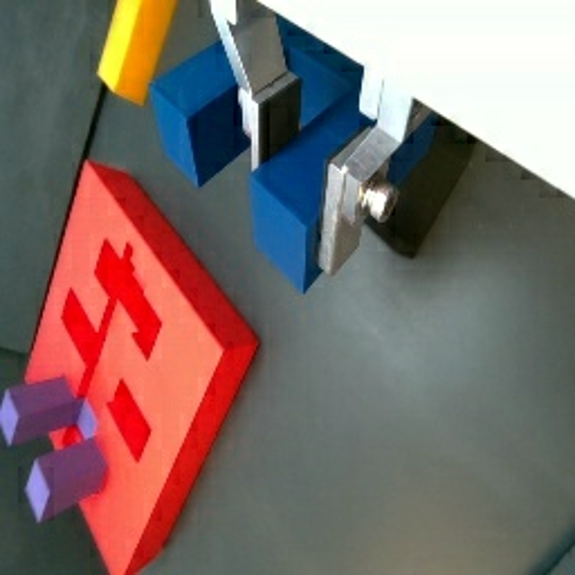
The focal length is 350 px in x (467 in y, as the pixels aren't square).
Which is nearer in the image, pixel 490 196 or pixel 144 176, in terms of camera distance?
pixel 490 196

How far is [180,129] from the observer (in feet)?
0.565

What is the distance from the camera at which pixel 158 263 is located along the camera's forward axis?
30.7 centimetres

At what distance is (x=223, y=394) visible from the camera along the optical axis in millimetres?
307

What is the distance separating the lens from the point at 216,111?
0.574 ft

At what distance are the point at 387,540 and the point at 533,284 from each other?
168mm

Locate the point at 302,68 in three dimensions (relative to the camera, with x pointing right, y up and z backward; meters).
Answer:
(0.012, 0.092, -0.194)

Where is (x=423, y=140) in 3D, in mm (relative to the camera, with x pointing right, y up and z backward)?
(73, 57, -178)

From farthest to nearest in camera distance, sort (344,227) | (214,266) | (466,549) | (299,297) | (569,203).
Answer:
(214,266) → (299,297) → (466,549) → (569,203) → (344,227)

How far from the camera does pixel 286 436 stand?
0.997ft

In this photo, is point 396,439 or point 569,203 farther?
point 396,439

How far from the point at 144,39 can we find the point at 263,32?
0.980 feet

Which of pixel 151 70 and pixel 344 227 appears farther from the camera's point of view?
pixel 151 70

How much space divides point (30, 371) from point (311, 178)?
0.441 metres

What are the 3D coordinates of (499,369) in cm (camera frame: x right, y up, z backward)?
(14.0, -3.8, -22.3)

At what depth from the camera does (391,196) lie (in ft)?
0.372

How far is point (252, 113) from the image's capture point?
0.456 ft

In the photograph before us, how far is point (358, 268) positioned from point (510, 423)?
125 mm

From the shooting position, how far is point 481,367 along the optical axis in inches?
8.98

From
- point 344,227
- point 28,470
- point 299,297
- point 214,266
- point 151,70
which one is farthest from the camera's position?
point 28,470

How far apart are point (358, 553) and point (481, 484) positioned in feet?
0.334

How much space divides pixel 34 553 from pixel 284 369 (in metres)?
0.343

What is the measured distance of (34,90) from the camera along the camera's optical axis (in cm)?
41.5
